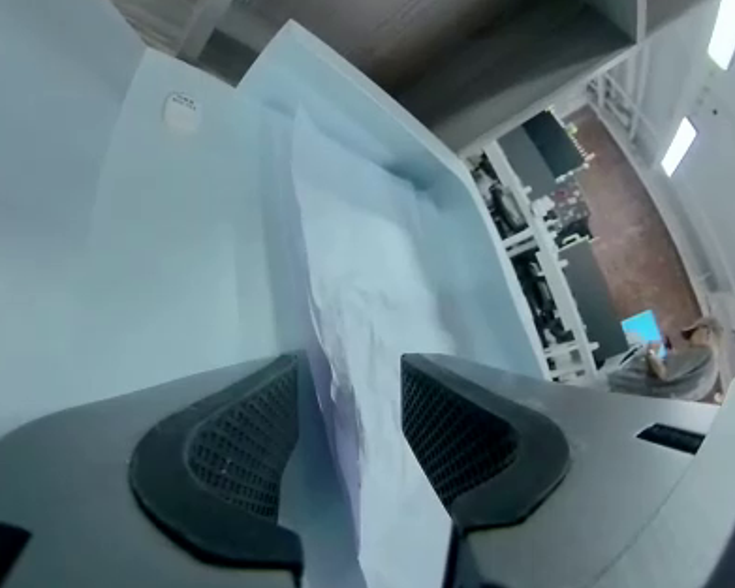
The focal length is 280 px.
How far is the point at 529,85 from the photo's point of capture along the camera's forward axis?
212 millimetres

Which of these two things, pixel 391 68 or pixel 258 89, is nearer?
pixel 258 89

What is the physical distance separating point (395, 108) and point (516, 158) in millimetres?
2355

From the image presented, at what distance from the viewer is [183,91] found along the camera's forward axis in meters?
0.10

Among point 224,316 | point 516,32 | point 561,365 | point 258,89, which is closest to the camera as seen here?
point 224,316

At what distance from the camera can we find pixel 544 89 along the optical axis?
8.03 inches

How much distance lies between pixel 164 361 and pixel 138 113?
101mm

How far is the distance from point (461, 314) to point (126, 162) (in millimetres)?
239

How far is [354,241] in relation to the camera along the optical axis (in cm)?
17.3

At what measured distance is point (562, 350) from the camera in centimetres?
269.0

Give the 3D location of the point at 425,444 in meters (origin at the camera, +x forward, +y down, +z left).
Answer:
(0.116, 0.062, -0.024)

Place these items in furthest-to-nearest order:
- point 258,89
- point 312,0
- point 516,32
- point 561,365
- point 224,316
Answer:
1. point 561,365
2. point 516,32
3. point 312,0
4. point 258,89
5. point 224,316

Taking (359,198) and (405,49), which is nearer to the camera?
(359,198)

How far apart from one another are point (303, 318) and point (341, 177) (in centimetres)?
10.3

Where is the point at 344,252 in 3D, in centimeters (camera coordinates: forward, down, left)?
(16.4, -2.4, 1.3)

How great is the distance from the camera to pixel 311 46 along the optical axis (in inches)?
4.33

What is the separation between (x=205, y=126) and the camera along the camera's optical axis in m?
0.11

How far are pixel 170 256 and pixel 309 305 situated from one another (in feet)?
0.22

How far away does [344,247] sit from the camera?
165mm

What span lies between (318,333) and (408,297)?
0.08 m

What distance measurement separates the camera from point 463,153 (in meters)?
0.27

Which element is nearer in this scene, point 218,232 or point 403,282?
point 218,232

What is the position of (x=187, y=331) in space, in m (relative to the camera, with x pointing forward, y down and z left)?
(0.091, 0.016, 0.062)
